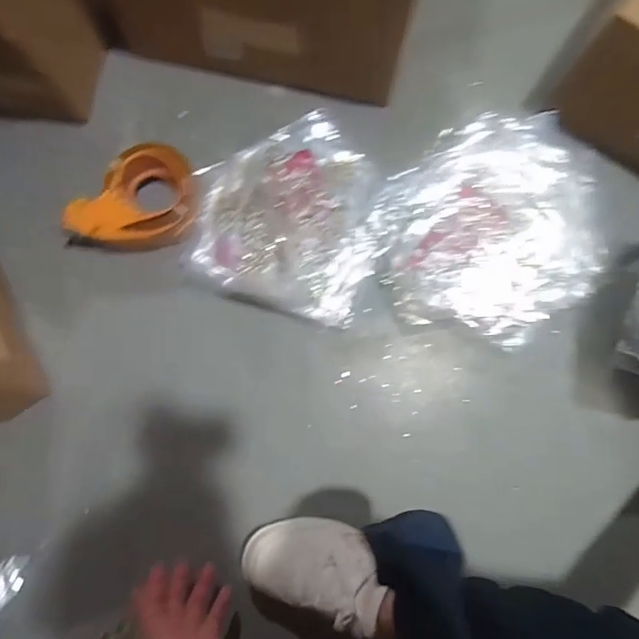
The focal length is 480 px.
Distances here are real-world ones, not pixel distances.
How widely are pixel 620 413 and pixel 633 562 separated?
17.4 cm

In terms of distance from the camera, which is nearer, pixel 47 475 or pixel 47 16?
pixel 47 475

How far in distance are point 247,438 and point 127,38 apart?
0.511 m

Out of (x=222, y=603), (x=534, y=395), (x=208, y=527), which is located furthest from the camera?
(x=534, y=395)

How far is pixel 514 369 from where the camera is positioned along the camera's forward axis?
62.2 cm

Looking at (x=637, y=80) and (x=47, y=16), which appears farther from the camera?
(x=47, y=16)

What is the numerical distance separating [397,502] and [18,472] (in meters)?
0.468

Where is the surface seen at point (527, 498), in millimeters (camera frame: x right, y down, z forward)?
(261, 227, 613)

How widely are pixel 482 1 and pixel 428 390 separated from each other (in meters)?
0.516

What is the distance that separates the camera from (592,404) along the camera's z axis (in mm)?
604

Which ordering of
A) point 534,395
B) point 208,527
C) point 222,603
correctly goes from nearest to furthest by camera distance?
point 222,603
point 208,527
point 534,395

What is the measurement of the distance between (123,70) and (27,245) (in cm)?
24.8

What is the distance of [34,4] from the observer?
24.43 inches

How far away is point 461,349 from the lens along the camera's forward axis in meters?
0.602

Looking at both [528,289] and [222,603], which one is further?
[528,289]

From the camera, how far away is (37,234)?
58.5 cm

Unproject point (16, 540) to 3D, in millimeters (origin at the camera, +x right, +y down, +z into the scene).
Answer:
(-359, 262, 544)

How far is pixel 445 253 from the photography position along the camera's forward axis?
58.3 cm

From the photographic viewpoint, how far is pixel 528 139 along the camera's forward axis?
0.594m

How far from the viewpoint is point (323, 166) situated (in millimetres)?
583

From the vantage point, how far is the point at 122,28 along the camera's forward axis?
577 millimetres

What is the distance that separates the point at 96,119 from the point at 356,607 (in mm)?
643

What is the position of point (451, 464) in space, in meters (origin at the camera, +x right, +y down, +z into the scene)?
(0.165, 0.183, 0.607)
